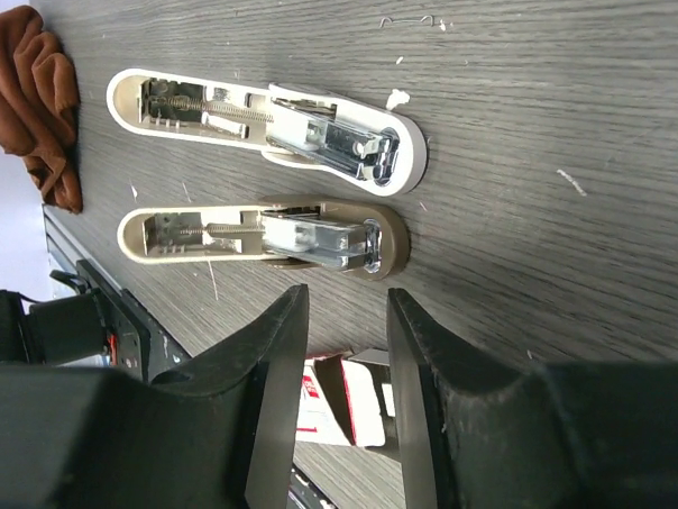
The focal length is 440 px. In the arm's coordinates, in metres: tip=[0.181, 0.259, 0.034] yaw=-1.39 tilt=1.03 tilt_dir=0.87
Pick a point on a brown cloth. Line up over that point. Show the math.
Brown cloth: pixel (38, 84)
Where the gripper would land: (378, 289)
Gap right in the picture ≈ -0.419 m
Gap up in the picture ≈ 0.129 m
Picture right, in the arm's axes = (cos(yaw), sin(yaw)) = (cos(-1.39), sin(-1.39)) = (0.180, -0.984)
Picture up, in the arm's axes = (-sin(yaw), cos(yaw)) = (0.984, 0.180)
Move = gap right × picture right + gap up × picture up = -0.419 × (0.180, -0.984) + 0.129 × (0.984, 0.180) = (0.052, 0.436) m
Target = tip + move = (0.181, 0.259) + (0.052, 0.436) = (0.233, 0.695) m
Length of the move = √(0.052² + 0.436²) = 0.439 m
Lined up to begin with (within 0.02 m)? 0.439 ≥ 0.02, so no
